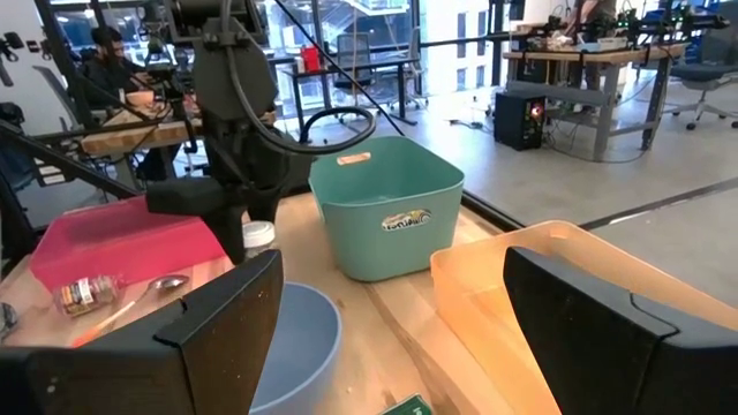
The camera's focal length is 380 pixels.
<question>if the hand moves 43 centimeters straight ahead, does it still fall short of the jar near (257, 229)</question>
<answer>Nope</answer>
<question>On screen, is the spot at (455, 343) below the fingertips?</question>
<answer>Yep</answer>
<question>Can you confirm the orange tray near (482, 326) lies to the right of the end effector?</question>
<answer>Yep</answer>
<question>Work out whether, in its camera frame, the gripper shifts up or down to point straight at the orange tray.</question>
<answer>Down</answer>
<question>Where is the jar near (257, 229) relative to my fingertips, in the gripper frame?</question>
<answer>12.9 centimeters left, 11.2 centimeters down, 27.5 centimeters forward</answer>
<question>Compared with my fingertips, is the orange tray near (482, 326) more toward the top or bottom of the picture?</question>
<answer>Bottom</answer>
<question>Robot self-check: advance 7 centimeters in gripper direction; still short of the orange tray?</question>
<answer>Yep</answer>
